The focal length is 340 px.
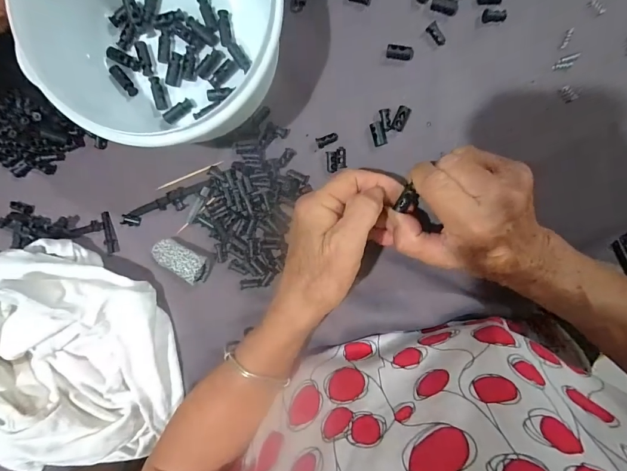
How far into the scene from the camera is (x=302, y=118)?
0.278 metres

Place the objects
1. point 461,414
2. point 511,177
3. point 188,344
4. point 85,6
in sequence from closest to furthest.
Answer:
point 461,414 → point 511,177 → point 85,6 → point 188,344

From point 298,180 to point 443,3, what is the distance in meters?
0.170

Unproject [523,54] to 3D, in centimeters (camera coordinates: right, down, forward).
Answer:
(16.4, -14.1, 26.7)

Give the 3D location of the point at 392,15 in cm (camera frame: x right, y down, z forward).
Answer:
(6.0, -16.8, 26.3)

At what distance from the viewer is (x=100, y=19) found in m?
0.259

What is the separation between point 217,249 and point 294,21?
191 millimetres

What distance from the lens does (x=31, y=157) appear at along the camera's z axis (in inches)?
11.22

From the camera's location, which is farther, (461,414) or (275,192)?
(275,192)

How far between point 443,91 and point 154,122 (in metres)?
0.233

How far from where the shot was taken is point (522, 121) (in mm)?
271

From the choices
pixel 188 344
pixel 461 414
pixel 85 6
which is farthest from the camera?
pixel 188 344

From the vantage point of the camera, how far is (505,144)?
0.276m

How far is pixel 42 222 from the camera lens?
0.955ft

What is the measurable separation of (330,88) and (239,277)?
6.78 inches

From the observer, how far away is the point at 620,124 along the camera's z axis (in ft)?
0.863

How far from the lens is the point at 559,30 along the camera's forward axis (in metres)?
0.260

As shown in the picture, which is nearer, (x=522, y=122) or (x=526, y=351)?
(x=526, y=351)

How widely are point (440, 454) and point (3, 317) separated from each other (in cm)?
30.8

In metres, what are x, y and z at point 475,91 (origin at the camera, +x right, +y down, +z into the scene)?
(0.127, -0.113, 0.271)

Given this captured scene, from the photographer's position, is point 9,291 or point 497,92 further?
point 497,92

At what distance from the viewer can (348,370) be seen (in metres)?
0.251

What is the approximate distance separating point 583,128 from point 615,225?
8.4cm
